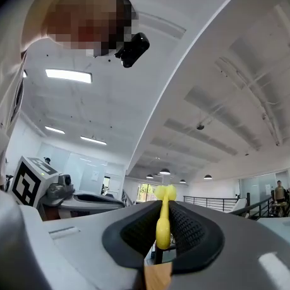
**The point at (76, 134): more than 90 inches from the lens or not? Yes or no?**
yes

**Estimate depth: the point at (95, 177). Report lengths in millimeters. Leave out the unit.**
4703

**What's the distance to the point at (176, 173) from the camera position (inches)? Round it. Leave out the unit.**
307

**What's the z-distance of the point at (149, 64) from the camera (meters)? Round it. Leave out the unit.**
1.88

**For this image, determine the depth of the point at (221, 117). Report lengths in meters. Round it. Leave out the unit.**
2.48

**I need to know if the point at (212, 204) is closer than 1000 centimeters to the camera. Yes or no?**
yes

